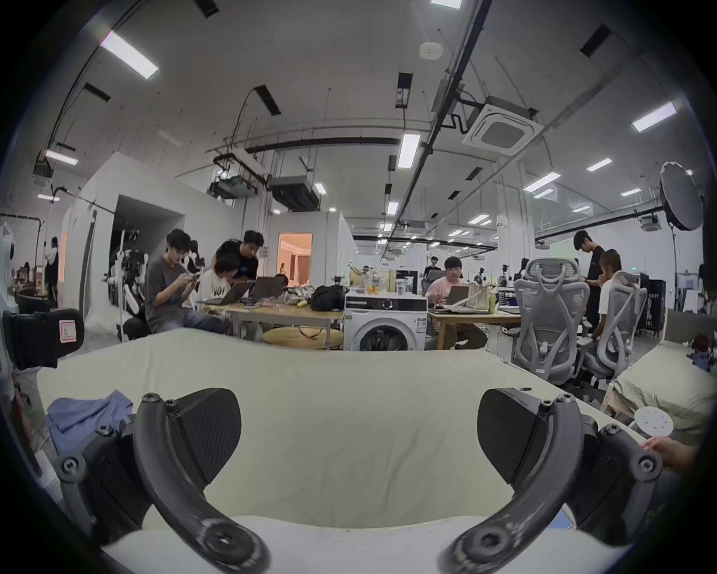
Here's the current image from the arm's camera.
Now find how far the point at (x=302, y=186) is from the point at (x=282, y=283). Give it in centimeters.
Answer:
around 411.4 cm
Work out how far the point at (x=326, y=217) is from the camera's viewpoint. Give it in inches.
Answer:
around 248.9 in
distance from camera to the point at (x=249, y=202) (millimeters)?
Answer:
around 5636 mm
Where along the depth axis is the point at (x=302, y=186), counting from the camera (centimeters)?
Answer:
around 491.8 cm
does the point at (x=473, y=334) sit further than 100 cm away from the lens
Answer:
yes
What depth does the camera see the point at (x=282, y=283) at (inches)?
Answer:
around 70.0 in
